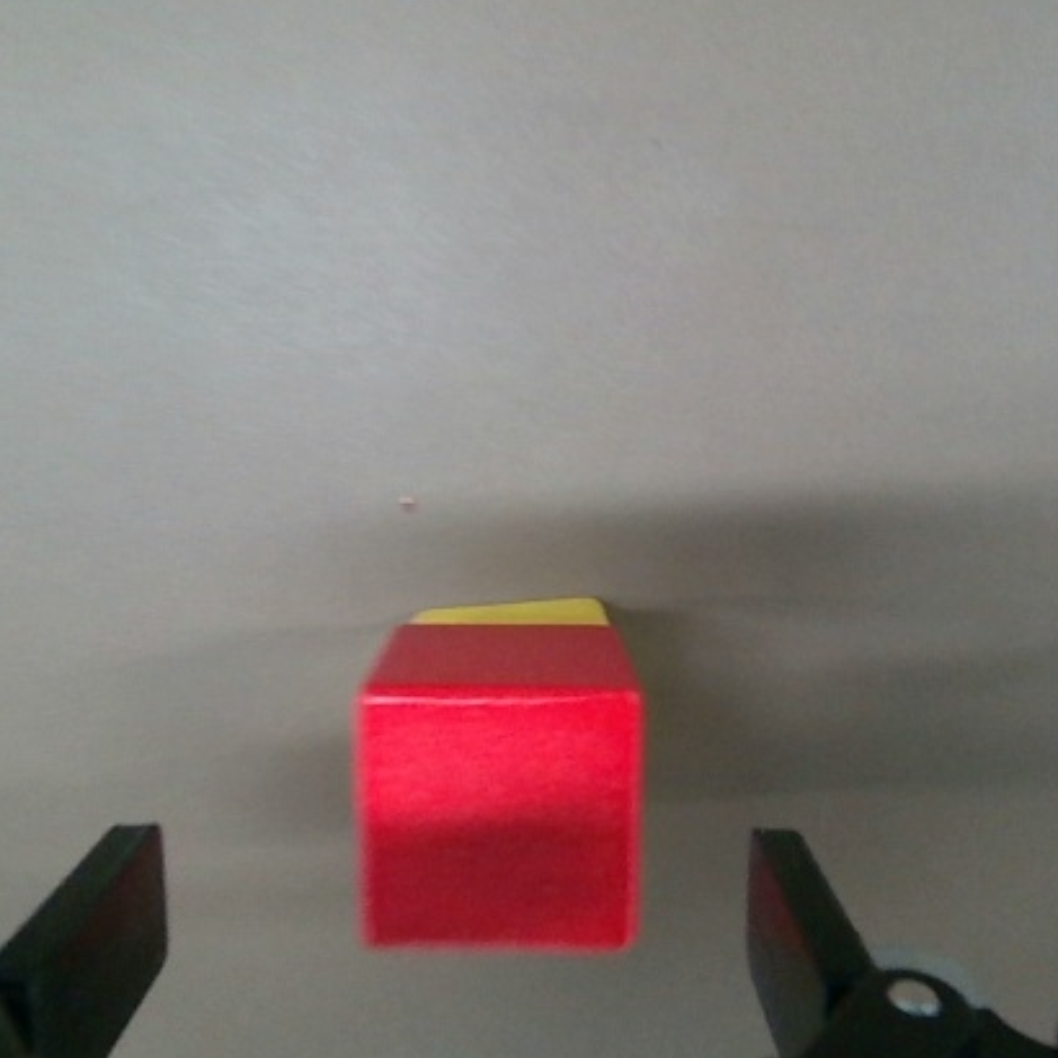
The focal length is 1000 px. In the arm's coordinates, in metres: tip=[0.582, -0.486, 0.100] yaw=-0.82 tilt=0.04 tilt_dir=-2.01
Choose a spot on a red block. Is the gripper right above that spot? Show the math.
Red block: pixel (496, 808)
Spot straight below the gripper: (463, 805)
Gap right in the picture ~ 0.006 m
Gap up in the picture ~ -0.001 m
Picture right, in the arm's axes = (cos(yaw), sin(yaw)) = (cos(-0.82), sin(-0.82)) = (0.682, -0.731)
Picture up, in the arm's axes = (-sin(yaw), cos(yaw)) = (0.731, 0.682)
Move = gap right * picture right + gap up * picture up = 0.006 * (0.682, -0.731) + (-0.001) * (0.731, 0.682) = (0.003, -0.005) m
Target = tip + move = (0.582, -0.486) + (0.003, -0.005) = (0.585, -0.491) m
Distance to move = sqrt(0.003**2 + (-0.005)**2) = 0.006 m
Lined up (within 0.02 m)? 0.006 < 0.02, so yes
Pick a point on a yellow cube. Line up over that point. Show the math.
Yellow cube: pixel (507, 612)
Spot straight below the gripper: (463, 805)
Gap right in the picture ~ 0.007 m
Gap up in the picture ~ 0.011 m
Picture right, in the arm's axes = (cos(yaw), sin(yaw)) = (cos(-0.82), sin(-0.82)) = (0.682, -0.731)
Picture up, in the arm's axes = (-sin(yaw), cos(yaw)) = (0.731, 0.682)
Move = gap right * picture right + gap up * picture up = 0.007 * (0.682, -0.731) + 0.011 * (0.731, 0.682) = (0.013, 0.002) m
Target = tip + move = (0.582, -0.486) + (0.013, 0.002) = (0.595, -0.484) m
Distance to move = sqrt(0.013**2 + 0.002**2) = 0.013 m
Already lined up (within 0.02 m)? 0.013 < 0.02, so yes
